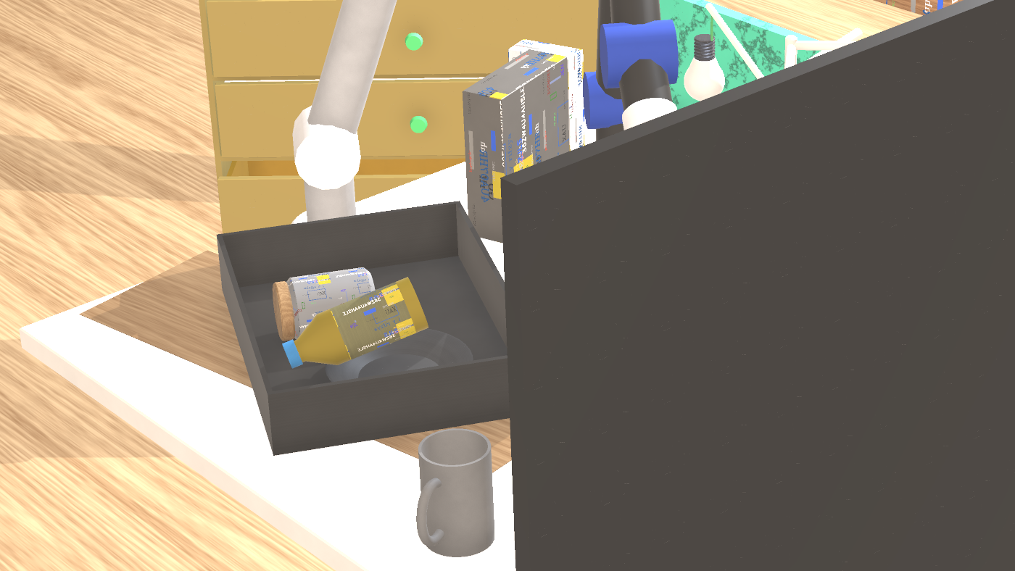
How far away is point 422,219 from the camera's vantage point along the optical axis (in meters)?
2.78

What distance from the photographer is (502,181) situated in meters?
1.81

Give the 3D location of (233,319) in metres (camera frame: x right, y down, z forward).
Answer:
(-0.321, 0.040, 2.663)

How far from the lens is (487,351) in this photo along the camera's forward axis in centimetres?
260.0

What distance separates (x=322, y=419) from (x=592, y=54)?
127.8 centimetres

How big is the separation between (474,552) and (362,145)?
1.49 metres

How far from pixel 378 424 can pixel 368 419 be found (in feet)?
0.04

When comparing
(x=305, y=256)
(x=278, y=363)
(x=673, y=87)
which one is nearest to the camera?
(x=278, y=363)

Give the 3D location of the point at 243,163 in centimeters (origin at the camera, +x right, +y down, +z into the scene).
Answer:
(-44.1, -20.4, 379.2)

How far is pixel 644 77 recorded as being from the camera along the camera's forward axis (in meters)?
2.40

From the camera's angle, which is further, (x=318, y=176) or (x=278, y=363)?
(x=318, y=176)

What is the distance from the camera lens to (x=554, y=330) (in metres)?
1.89

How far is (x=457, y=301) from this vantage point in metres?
2.71

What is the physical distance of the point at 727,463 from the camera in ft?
6.90

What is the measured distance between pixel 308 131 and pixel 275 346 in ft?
0.94

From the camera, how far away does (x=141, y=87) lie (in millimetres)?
5069

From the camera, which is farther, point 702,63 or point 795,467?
point 702,63
